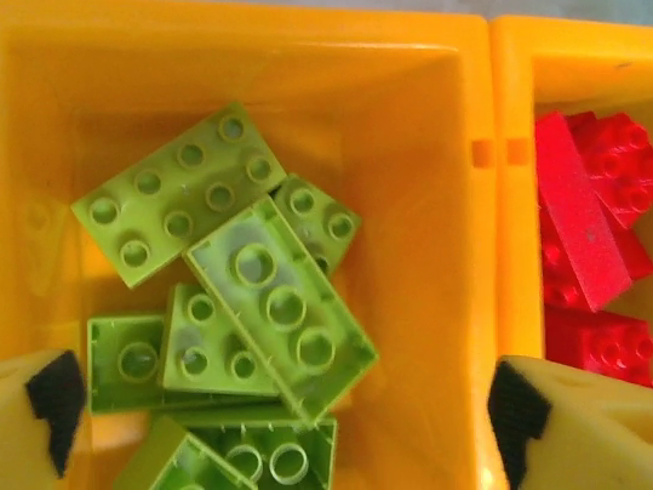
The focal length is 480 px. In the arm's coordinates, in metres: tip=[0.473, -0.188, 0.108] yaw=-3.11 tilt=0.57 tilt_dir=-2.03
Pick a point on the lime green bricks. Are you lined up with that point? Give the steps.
Lime green bricks: pixel (250, 272)
Where the gripper would land: (235, 326)
Gap right in the image ≈ 0.004 m
Gap up in the image ≈ 0.015 m
Image right, in the arm's axes = (cos(yaw), sin(yaw)) = (cos(-3.11), sin(-3.11)) = (-1.000, -0.032)
Image up, in the arm's axes = (-sin(yaw), cos(yaw)) = (0.032, -1.000)
Move = gap right × image right + gap up × image up = 0.004 × (-1.000, -0.032) + 0.015 × (0.032, -1.000) = (-0.004, -0.015) m
New position = tip + move = (0.473, -0.188) + (-0.004, -0.015) = (0.469, -0.203) m
Length of the move = √((-0.004)² + (-0.015)²) = 0.016 m
Lined up (within 0.02 m)? 0.016 < 0.02, so yes
